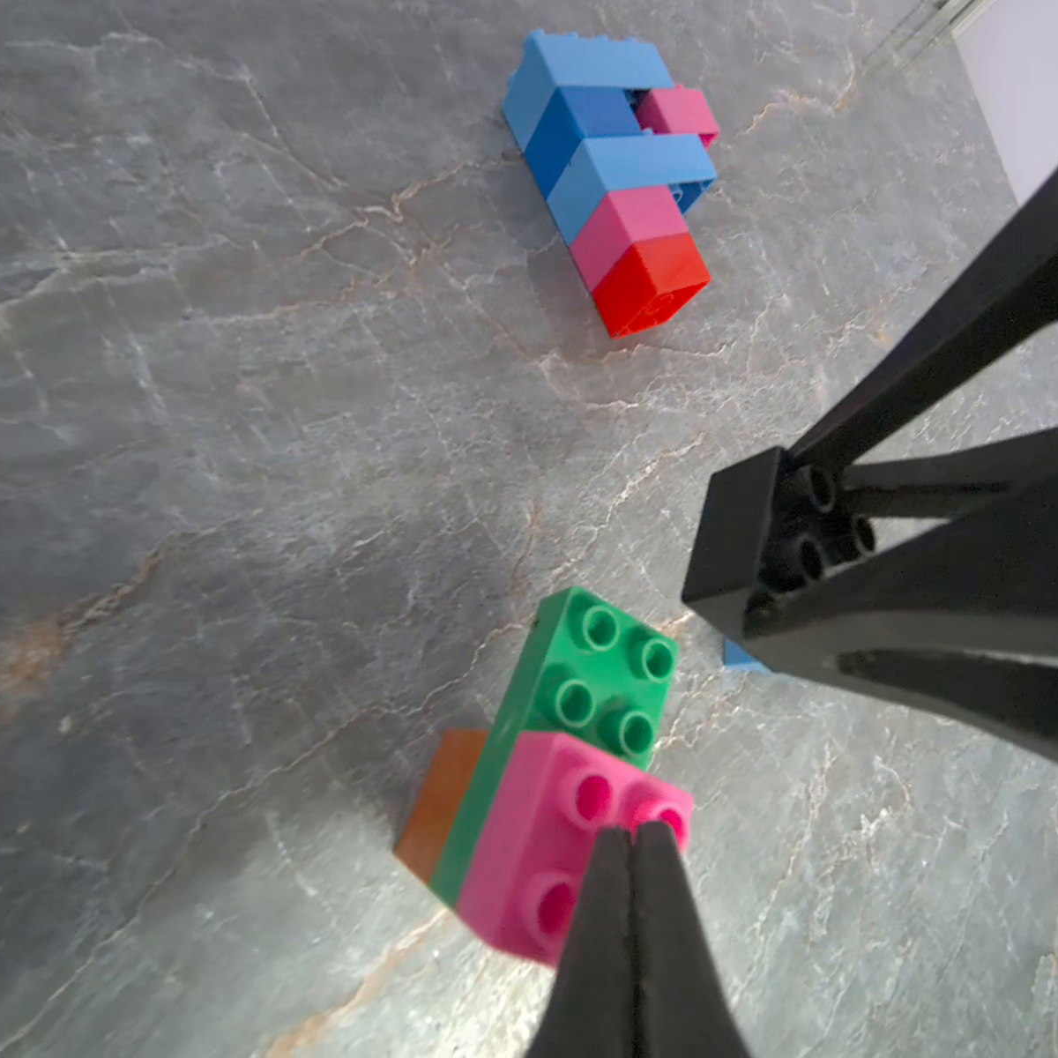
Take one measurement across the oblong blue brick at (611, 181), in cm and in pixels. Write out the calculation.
True size ≈ 6.9 cm
Edges: (546, 200), (707, 154)
Size in pixels = sqrt((707 - 546)^2 + (200 - 154)^2) = 167 px
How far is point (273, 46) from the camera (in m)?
0.191
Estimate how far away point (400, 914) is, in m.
0.152
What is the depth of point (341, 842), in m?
0.149
